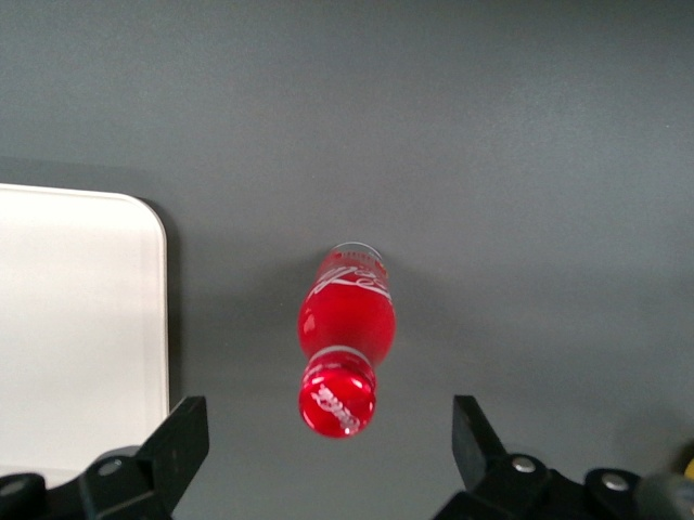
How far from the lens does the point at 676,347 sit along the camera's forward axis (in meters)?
0.34

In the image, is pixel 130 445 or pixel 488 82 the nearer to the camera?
pixel 488 82

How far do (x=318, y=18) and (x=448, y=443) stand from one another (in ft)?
1.14

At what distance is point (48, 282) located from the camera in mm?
327

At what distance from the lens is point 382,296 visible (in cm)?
21.7

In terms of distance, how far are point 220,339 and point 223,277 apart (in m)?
0.05

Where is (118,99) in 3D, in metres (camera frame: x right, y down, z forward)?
(-0.169, -0.117, 0.300)

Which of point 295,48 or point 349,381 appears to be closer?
point 349,381

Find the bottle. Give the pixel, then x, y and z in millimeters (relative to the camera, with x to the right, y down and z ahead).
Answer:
(345, 345), at (-3, 35, 175)

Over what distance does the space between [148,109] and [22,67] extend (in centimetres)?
9.2

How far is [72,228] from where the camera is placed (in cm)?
31.7

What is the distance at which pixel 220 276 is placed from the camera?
0.33 metres

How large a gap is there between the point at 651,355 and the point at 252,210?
13.43 inches

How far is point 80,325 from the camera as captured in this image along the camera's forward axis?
1.097 feet

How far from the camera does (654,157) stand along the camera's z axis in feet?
1.00

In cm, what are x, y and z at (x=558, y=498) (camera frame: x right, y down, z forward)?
(4.5, 5.2, 9.0)

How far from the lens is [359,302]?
0.664 ft

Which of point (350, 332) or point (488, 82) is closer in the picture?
point (350, 332)
